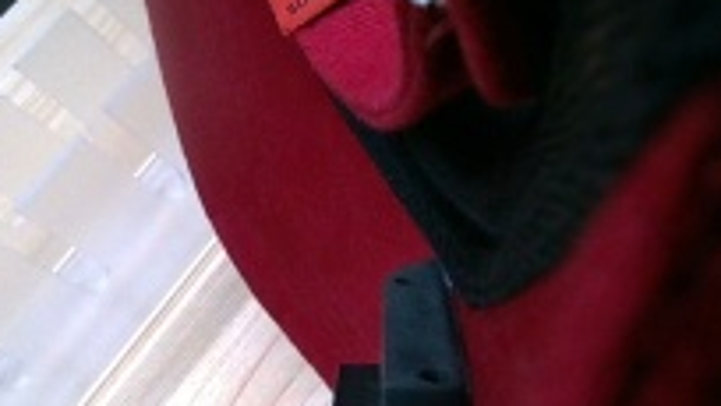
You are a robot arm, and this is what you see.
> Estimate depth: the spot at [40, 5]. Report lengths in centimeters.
47.0
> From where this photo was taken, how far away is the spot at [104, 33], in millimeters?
292
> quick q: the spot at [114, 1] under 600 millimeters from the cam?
yes
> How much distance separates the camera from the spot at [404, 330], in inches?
3.6
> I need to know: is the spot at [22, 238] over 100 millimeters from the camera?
yes
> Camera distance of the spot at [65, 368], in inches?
9.7
